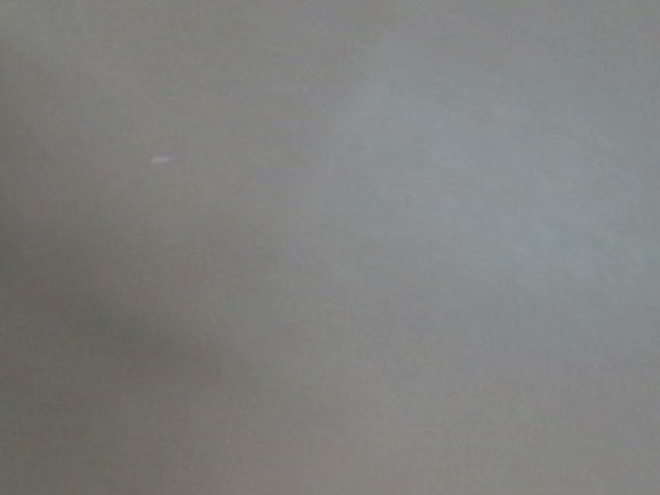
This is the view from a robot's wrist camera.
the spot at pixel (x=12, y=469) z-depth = 52.6cm.
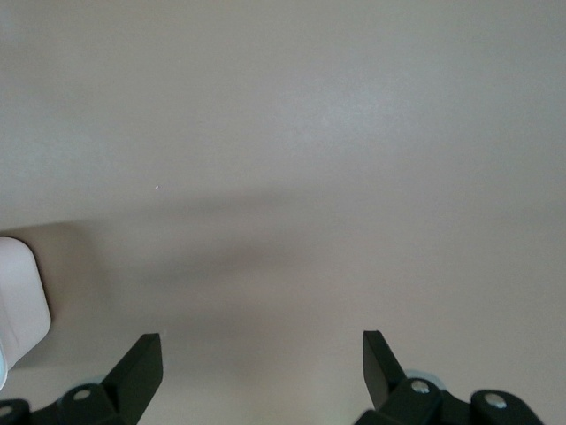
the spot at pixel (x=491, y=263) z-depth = 57.0cm.
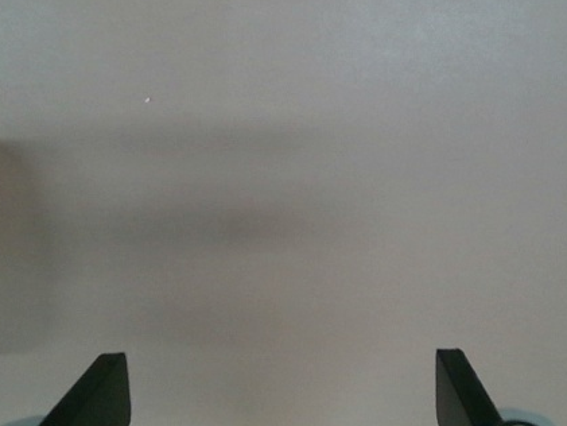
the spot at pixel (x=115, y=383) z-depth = 15.8cm.
